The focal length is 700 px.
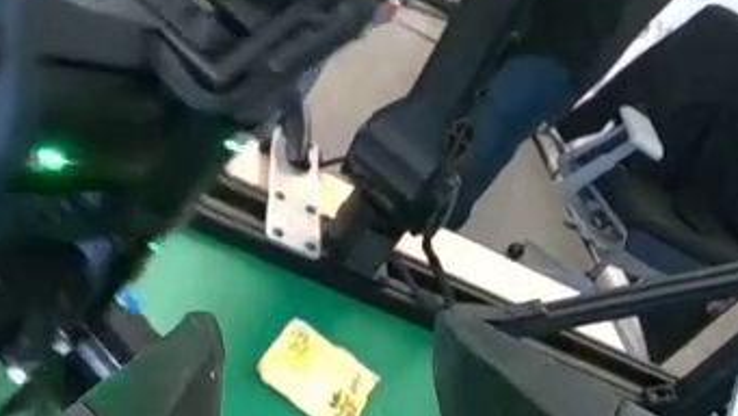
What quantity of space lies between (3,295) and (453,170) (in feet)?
1.204

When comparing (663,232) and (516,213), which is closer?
(663,232)

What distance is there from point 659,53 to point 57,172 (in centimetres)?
237.9

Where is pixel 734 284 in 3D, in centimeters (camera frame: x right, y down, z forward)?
(29.4, 6.3, 61.2)

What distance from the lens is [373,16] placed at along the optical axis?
243 millimetres

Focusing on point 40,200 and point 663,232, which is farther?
point 663,232

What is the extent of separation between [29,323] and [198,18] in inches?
4.70

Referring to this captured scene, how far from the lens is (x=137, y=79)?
0.660 feet

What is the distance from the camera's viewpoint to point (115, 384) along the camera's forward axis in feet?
0.247

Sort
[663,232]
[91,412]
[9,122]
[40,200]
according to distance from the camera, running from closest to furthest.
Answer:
[91,412] → [9,122] → [40,200] → [663,232]

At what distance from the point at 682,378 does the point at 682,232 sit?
1.582m

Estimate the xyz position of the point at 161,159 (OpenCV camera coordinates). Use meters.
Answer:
(-0.070, -0.016, 0.229)

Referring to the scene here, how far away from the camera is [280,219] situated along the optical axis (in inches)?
23.12

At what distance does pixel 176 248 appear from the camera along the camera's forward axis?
520mm

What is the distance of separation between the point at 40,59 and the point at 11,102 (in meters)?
0.013

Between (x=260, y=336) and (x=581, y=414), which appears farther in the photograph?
(x=260, y=336)

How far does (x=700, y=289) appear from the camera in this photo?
611mm

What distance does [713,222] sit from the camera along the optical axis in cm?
231.0

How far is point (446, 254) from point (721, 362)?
0.261m

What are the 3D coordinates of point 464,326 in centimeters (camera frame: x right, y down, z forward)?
(1.3, 1.7, 10.1)

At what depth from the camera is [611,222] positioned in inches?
87.95

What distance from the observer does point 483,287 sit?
0.714 meters

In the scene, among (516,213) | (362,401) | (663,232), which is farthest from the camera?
(516,213)
